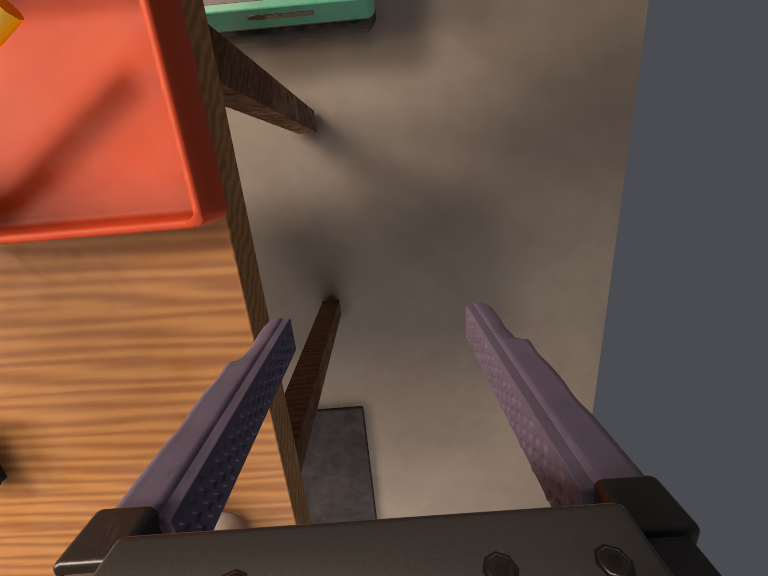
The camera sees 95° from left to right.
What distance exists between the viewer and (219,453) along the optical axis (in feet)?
0.29

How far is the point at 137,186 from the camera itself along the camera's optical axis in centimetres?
28.7

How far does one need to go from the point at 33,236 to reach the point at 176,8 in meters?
0.19

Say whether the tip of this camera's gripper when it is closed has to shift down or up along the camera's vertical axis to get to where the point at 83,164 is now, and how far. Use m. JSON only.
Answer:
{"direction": "up", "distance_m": 0.116}

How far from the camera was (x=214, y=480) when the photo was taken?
0.284ft

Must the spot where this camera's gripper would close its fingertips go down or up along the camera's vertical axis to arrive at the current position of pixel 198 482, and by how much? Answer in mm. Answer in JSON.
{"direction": "down", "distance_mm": 26}

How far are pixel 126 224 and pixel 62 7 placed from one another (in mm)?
155

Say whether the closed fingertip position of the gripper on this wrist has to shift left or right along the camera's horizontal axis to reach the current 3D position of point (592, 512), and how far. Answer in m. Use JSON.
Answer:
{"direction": "right", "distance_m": 0.034}

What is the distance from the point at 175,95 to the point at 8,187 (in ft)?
0.59

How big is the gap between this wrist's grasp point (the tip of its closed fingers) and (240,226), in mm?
223

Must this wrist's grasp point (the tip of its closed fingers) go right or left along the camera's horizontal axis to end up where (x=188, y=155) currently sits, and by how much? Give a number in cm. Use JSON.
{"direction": "left", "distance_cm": 13.1}

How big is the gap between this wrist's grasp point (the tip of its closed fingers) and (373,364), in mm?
1108

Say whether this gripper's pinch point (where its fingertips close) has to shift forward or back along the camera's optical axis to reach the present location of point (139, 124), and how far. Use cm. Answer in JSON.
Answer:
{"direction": "forward", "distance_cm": 10.5}

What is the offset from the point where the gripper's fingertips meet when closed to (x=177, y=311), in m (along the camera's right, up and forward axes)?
(-0.191, -0.004, 0.164)

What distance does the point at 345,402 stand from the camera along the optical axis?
1.30 meters

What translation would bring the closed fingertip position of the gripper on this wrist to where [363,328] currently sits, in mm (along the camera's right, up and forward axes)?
(-67, -119, 1032)

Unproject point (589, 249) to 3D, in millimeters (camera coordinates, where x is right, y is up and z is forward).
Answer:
(650, 122, 1119)

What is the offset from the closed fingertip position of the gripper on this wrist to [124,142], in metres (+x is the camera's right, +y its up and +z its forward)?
(-0.200, 0.132, 0.109)

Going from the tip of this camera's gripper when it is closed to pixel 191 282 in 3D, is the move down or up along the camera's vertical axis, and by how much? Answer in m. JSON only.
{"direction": "up", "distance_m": 0.023}

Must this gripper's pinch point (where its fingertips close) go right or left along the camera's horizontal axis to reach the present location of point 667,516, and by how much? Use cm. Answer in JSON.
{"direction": "right", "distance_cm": 5.1}
